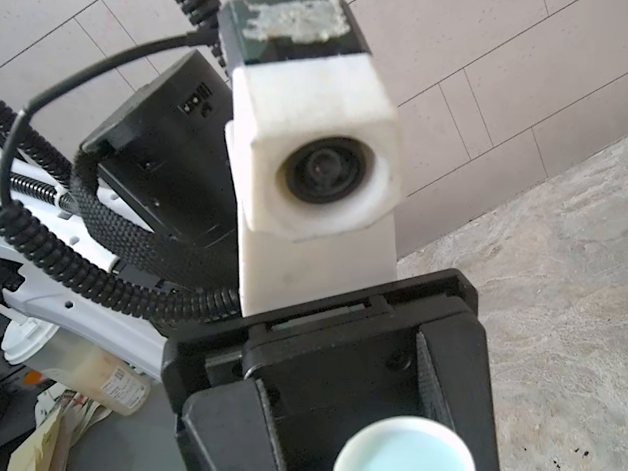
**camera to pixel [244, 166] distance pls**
Approximately 11.3 cm

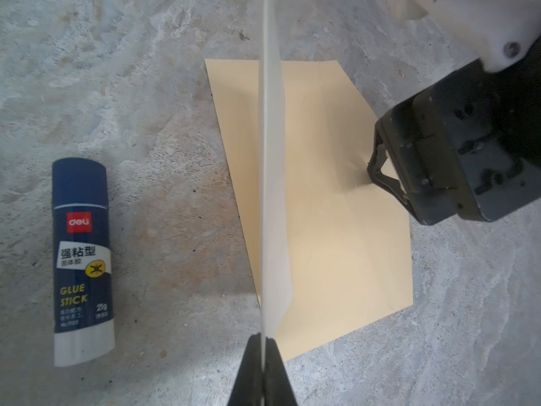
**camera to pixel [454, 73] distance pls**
Approximately 11.0 cm

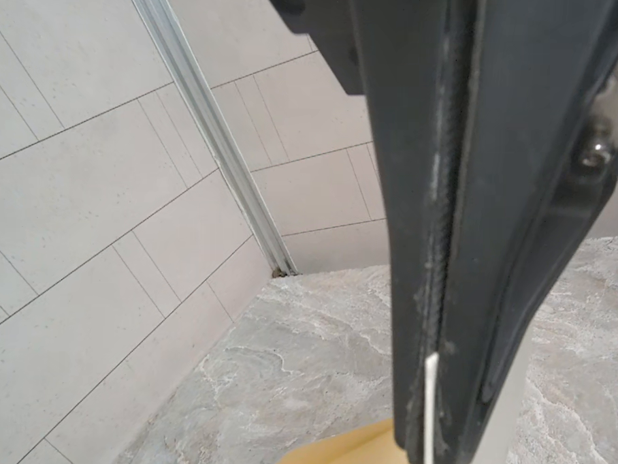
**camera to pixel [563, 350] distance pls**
Approximately 42.9 cm

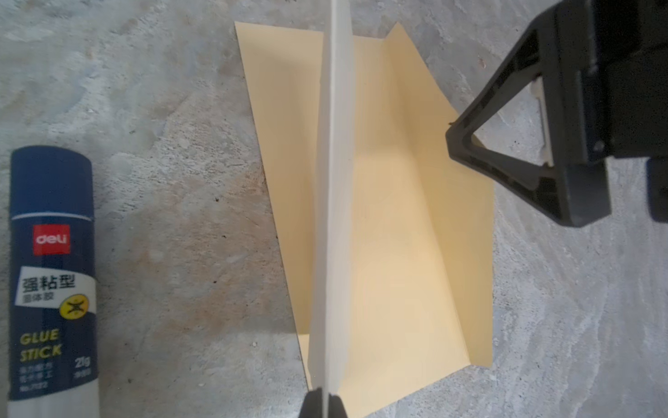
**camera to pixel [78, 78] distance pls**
Approximately 14.2 cm

